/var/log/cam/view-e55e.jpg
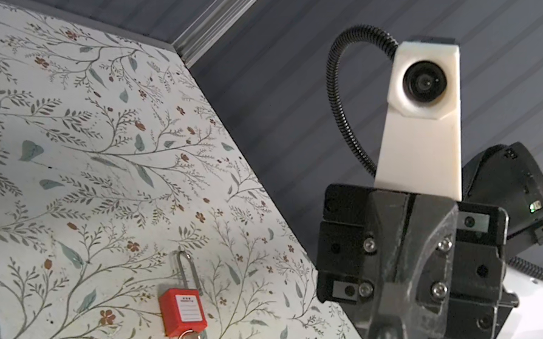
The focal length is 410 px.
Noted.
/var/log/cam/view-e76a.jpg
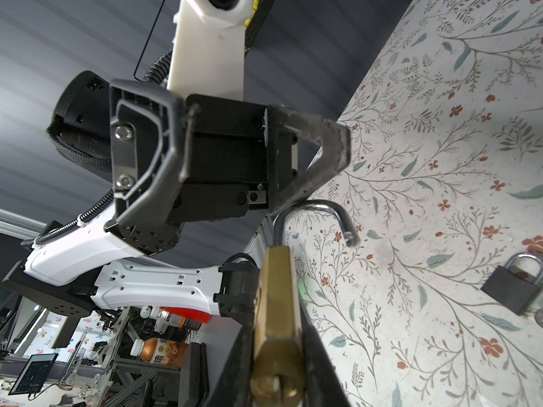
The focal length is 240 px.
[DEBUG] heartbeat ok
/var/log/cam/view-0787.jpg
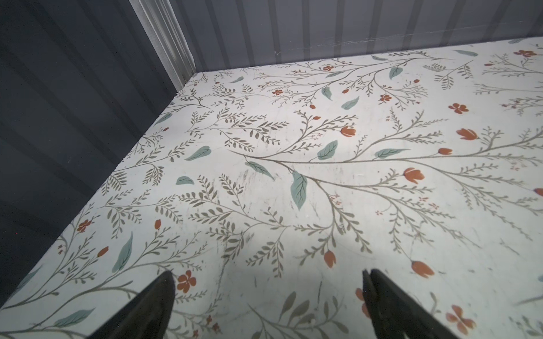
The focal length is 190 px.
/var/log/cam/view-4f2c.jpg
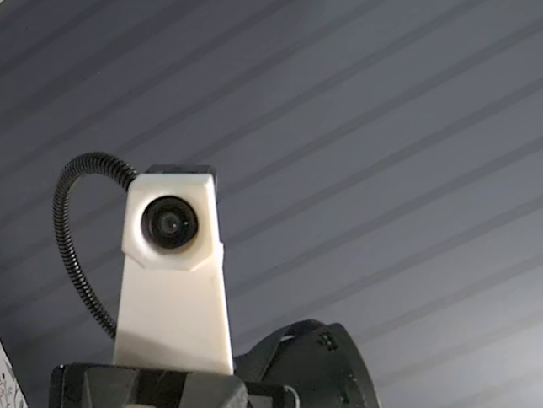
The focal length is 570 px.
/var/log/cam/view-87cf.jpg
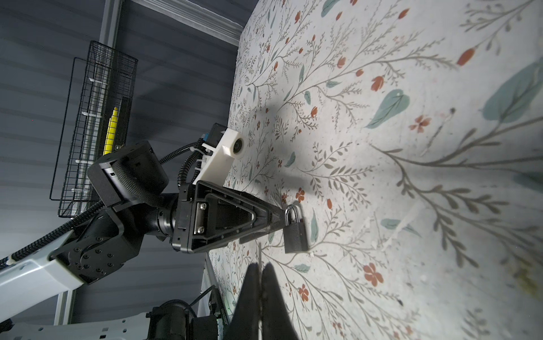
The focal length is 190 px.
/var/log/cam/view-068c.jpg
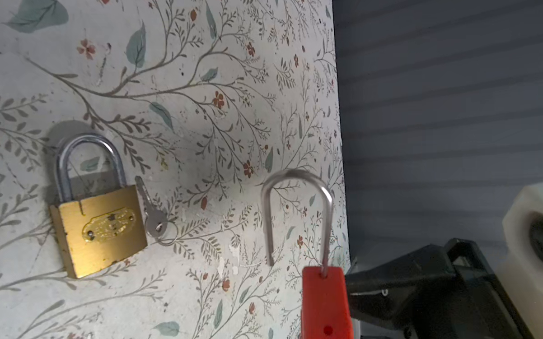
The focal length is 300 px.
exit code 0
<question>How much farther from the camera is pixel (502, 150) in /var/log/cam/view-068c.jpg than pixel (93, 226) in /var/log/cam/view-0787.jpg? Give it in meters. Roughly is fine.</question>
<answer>0.39</answer>
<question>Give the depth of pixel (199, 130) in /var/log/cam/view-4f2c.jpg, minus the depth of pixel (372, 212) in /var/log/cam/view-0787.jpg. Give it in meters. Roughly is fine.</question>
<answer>0.62</answer>
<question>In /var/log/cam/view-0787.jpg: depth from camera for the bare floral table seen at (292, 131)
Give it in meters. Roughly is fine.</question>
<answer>0.23</answer>
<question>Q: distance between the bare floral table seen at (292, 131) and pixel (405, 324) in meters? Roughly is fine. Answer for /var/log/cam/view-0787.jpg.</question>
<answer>0.19</answer>
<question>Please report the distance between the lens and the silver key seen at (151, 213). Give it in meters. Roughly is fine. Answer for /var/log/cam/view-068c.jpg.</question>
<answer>0.22</answer>
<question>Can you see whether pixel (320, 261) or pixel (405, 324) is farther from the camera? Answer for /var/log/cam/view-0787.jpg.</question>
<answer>pixel (320, 261)</answer>
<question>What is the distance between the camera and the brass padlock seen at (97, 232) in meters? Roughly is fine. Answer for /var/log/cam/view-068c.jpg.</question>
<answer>0.16</answer>
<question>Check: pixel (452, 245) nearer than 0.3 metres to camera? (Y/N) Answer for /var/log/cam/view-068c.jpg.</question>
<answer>Y.</answer>
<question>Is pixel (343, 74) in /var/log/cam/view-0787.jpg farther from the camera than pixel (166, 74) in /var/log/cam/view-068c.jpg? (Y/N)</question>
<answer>Y.</answer>
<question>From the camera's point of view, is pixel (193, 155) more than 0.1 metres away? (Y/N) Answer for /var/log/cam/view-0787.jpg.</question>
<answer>Y.</answer>
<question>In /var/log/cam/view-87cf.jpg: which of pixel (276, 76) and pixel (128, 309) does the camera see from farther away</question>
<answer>pixel (128, 309)</answer>
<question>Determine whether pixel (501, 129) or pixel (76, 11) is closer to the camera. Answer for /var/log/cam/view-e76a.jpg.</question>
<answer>pixel (501, 129)</answer>
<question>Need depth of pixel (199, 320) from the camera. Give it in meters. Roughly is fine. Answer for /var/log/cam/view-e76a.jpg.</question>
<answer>0.79</answer>
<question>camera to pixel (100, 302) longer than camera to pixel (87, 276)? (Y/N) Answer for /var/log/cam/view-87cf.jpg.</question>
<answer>Y.</answer>
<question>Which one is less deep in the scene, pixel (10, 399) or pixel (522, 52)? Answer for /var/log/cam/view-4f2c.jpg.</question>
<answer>pixel (10, 399)</answer>
